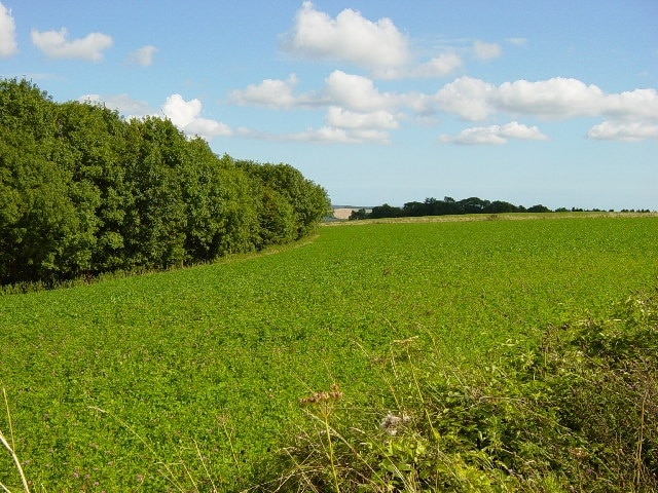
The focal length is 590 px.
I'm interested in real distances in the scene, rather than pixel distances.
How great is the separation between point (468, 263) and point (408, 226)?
44069 millimetres

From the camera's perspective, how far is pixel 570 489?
4.28 metres

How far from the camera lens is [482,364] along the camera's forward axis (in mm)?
5879

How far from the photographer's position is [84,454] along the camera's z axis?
9836mm

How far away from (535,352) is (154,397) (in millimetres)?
8555

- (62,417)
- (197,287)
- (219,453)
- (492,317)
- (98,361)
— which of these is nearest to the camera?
(219,453)

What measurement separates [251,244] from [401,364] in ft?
146

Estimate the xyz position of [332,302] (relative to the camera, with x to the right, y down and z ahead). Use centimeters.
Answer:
(13, 206, 2150)

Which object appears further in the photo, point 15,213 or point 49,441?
point 15,213

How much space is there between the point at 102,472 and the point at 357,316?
10.5m

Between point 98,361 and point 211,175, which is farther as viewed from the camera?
point 211,175

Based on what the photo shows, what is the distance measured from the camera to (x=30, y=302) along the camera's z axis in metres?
26.2

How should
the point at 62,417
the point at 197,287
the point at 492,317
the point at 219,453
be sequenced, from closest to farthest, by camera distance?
the point at 219,453, the point at 62,417, the point at 492,317, the point at 197,287

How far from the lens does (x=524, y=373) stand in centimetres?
584

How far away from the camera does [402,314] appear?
1884 centimetres

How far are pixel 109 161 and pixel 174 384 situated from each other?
24.9 meters

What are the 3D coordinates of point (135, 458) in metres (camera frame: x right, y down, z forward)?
(-3.18, 3.48, 9.60)

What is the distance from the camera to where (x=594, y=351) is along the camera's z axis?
6207 mm

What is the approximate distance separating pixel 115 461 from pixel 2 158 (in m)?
24.8

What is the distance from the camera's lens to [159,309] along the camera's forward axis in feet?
71.7

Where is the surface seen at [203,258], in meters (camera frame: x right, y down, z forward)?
(-9.59, 0.90, 44.59)

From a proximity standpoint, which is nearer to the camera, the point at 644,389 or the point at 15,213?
the point at 644,389

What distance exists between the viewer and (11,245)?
30391 millimetres
